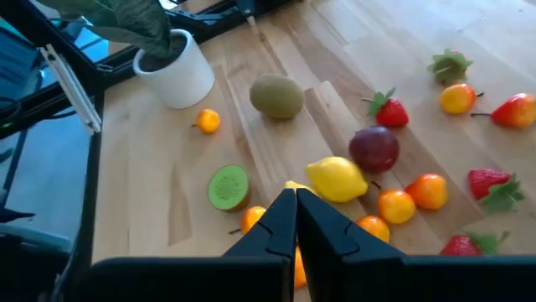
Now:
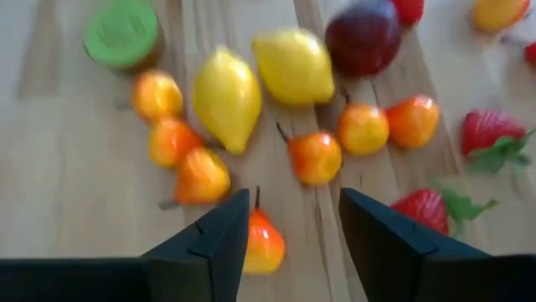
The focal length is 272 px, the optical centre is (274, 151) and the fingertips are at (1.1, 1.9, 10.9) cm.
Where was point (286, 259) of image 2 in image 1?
out of view
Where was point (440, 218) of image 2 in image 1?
[474, 253]
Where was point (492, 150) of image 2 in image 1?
[493, 195]
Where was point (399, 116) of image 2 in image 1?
[417, 190]
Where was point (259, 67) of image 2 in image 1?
[314, 184]
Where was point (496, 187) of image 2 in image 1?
[517, 220]
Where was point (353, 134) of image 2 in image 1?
[390, 211]
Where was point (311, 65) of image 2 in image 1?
[346, 174]
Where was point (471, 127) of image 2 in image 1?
[472, 183]
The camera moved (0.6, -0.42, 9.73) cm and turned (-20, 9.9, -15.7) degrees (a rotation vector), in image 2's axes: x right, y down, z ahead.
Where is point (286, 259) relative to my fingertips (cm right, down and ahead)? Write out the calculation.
In image 1: out of view, so can't triangulate
Depth by eye: about 16.8 cm
Right of the camera = (x - centre x) * depth / focal length = (286 - 274) * 16.8 / 272 = 0.7 cm
Down from the camera = (y - centre y) * depth / focal length = (259 - 151) * 16.8 / 272 = 6.7 cm
From the fingertips = (right, down, depth) - fingertips = (0.7, 6.7, 16.8) - (1.1, 1.9, 10.9) = (-0.4, 4.8, 5.9) cm
Would the fingertips close on that exact spot? no
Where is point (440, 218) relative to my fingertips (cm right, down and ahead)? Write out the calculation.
In image 1: (474, 253)
Lens distortion: small
Without the rotation = (474, 253) rotated by (20, -9.9, 15.7) degrees = (380, 185)
Shift in x = 380 - 440 = -60 px
Pixels from centre = 380 - 274 = 106 px
Depth = (focal length * move right - pixels from centre * move ahead) / shift = (272 * 0.6 - 106 * 9.73) / (-60) = (163.2 - 1031.38) / (-60) = -868.18 / (-60) = 14.5 cm
Right of the camera = (x - centre x) * depth / focal length = (440 - 274) * 14.5 / 272 = 8.8 cm
Down from the camera = (y - centre y) * depth / focal length = (218 - 151) * 14.5 / 272 = 3.6 cm
From the fingertips = (right, down, depth) - fingertips = (8.8, 3.6, 14.5) - (1.1, 1.9, 10.9) = (7.7, 1.7, 3.6) cm
Would the fingertips close on that exact spot? no
